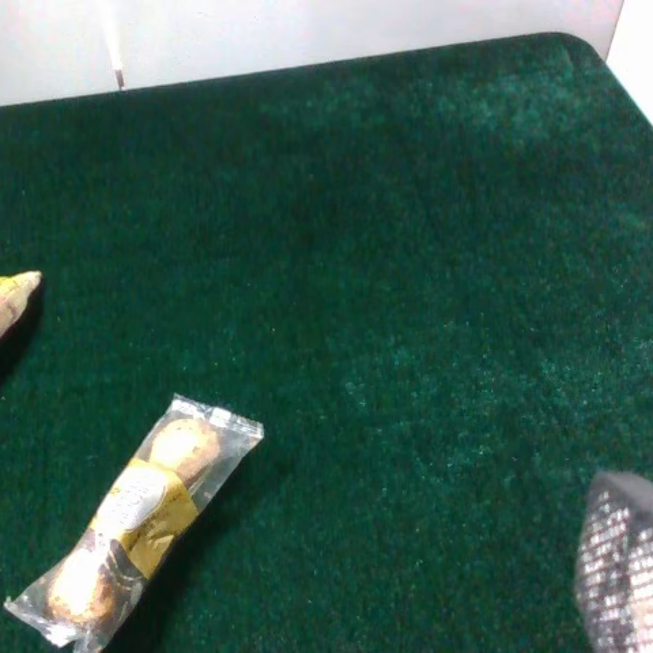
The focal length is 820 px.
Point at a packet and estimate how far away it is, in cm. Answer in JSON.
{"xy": [80, 601], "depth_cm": 35.7}
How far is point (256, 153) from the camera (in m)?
0.61
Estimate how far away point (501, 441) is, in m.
0.43
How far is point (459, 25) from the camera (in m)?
0.67
